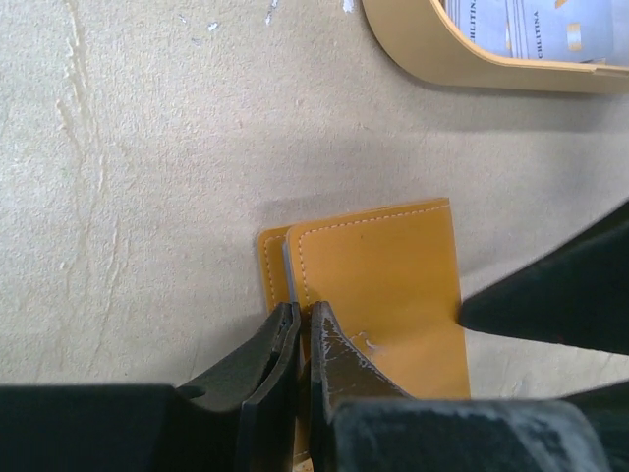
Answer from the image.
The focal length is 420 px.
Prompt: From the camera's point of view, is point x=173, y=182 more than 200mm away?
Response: no

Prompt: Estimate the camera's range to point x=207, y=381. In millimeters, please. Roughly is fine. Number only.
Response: 78

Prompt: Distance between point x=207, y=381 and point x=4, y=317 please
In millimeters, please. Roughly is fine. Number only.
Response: 92

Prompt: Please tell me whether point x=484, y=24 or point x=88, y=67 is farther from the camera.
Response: point x=484, y=24

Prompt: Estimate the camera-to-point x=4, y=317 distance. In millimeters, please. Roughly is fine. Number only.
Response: 131

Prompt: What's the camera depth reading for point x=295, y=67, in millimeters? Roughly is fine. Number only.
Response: 156

